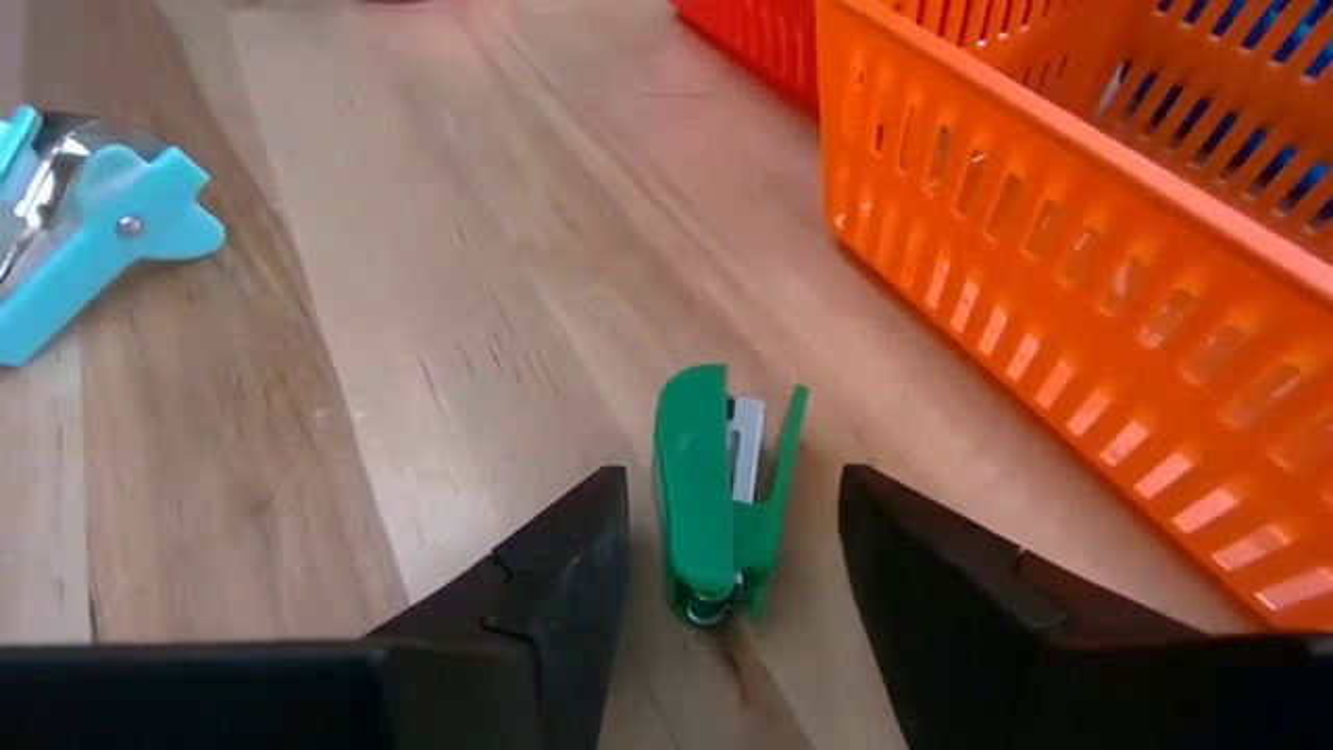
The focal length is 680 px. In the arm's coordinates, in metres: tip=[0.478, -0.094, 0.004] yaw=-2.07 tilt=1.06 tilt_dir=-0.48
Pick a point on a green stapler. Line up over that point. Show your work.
Green stapler: pixel (717, 490)
Where the gripper would land: (743, 490)
Error right in the image ≈ -0.004 m
Error up in the image ≈ -0.005 m
Image right, in the arm's axes = (cos(yaw), sin(yaw)) = (cos(-2.07), sin(-2.07)) = (-0.479, -0.878)
Image up, in the arm's axes = (-sin(yaw), cos(yaw)) = (0.878, -0.479)
Move = error right × image right + error up × image up = -0.004 × (-0.479, -0.878) + (-0.005) × (0.878, -0.479) = (-0.002, 0.006) m
Goal = tip + move = (0.478, -0.094) + (-0.002, 0.006) = (0.476, -0.088) m
Length of the move = √((-0.002)² + 0.006²) = 0.006 m
Lined up to begin with (within 0.02 m)? 0.006 < 0.02, so yes
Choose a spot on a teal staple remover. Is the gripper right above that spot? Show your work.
Teal staple remover: pixel (86, 209)
Where the gripper would land: (743, 490)
Error right in the image ≈ -0.126 m
Error up in the image ≈ 0.053 m
Image right, in the arm's axes = (cos(yaw), sin(yaw)) = (cos(-2.07), sin(-2.07)) = (-0.479, -0.878)
Image up, in the arm's axes = (-sin(yaw), cos(yaw)) = (0.878, -0.479)
Move = error right × image right + error up × image up = -0.126 × (-0.479, -0.878) + 0.053 × (0.878, -0.479) = (0.107, 0.085) m
Goal = tip + move = (0.478, -0.094) + (0.107, 0.085) = (0.585, -0.009) m
Length of the move = √(0.107² + 0.085²) = 0.137 m
Lined up (within 0.02 m)? 0.137 ≥ 0.02, so no
